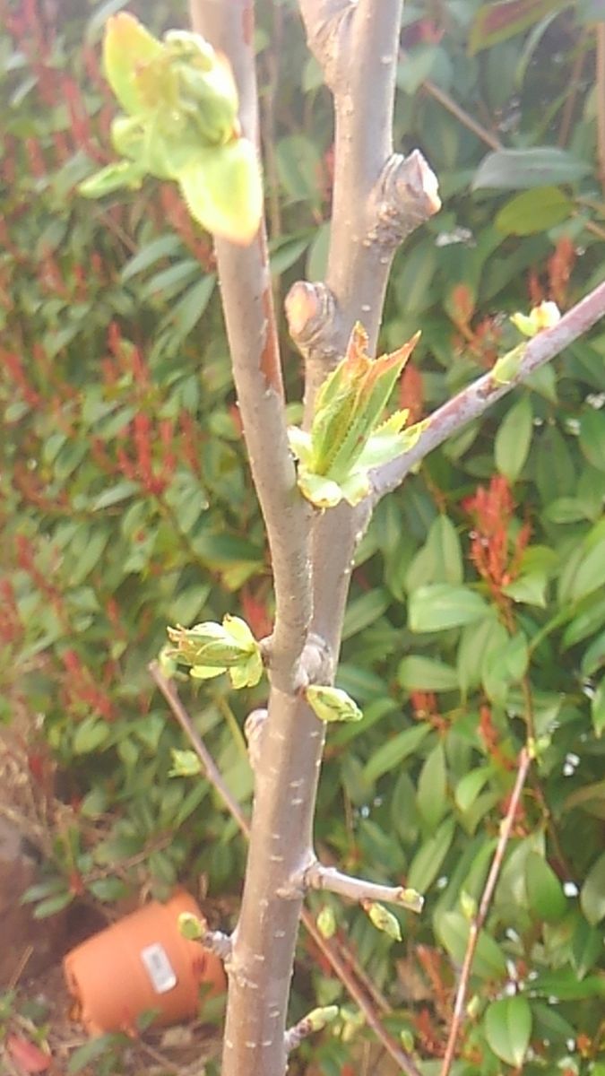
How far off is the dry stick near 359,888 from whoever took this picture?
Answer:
about 55.8 centimeters
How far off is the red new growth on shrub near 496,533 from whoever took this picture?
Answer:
about 81.3 centimeters
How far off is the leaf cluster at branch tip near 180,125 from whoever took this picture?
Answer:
about 33.0 centimeters
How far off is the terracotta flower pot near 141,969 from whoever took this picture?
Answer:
about 122.6 centimeters
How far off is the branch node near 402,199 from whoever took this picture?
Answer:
about 46.6 centimeters
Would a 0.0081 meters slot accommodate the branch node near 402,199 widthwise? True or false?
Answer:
false
